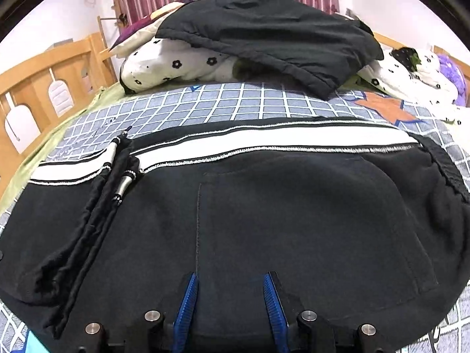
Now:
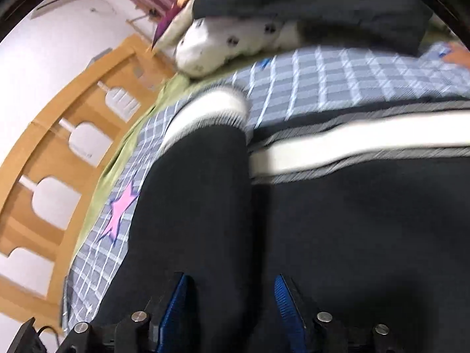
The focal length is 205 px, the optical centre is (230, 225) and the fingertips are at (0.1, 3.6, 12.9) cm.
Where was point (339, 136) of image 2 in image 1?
[239, 133]
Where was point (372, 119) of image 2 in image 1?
[267, 127]
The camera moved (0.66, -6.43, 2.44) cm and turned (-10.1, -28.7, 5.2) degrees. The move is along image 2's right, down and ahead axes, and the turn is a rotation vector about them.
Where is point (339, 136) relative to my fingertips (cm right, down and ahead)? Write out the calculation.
Same point in image 1: (239, 133)
Lens distortion: large, but it mostly cancels out here
Corrected for the turn = (239, 133) rotated by (10.1, 28.7, -5.2) degrees = (349, 58)
Parallax in y = 58 - 136 = -78 px
Pixels from centre = 58 - 225 = -167 px
Depth = (focal length * move down - pixels from centre * move ahead) / parallax = (205 * (-6.43) - (-167) * 2.44) / (-78) = (-1318.15 - (-407.48)) / (-78) = -910.67 / (-78) = 11.7 cm
Right of the camera: about 7.5 cm
Down from the camera: about -6.1 cm
Offset = (right, down, depth) - fingertips = (7.5, -6.1, 11.7) - (0.1, 3.6, 12.9) = (7.4, -9.7, -1.2) cm
Is that point where the fingertips would close? no
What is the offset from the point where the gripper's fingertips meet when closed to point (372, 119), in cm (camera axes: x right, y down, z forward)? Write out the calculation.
Same point in image 1: (267, 127)
Lens distortion: too large to triangulate
Depth: about 11.0 cm
Right of the camera: about 10.6 cm
Down from the camera: about -7.8 cm
Offset = (right, down, depth) - fingertips = (10.6, -7.8, 11.0) - (0.1, 3.6, 12.9) = (10.5, -11.4, -1.9) cm
Is that point where the fingertips would close? no
